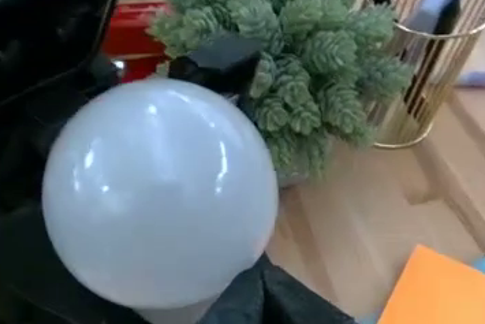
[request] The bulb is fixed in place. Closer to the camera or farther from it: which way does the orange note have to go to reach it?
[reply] closer
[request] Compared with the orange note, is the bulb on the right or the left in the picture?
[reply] left
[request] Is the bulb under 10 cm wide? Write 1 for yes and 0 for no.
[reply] 1
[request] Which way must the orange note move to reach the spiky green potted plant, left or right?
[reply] left
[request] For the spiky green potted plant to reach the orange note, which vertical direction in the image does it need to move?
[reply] down
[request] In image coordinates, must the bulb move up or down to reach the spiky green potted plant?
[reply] up
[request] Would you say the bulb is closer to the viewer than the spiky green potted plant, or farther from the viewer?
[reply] closer
